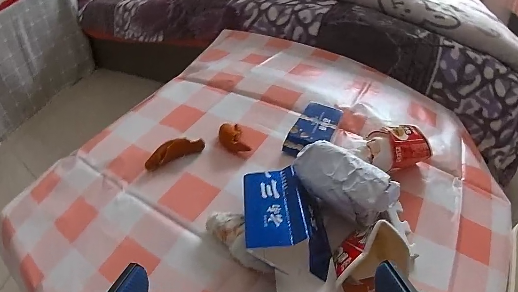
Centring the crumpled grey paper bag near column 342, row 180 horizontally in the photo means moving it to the left.
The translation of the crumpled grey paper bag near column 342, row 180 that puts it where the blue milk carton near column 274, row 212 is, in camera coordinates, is 6 centimetres to the left, 3 centimetres down and 1 centimetre forward.
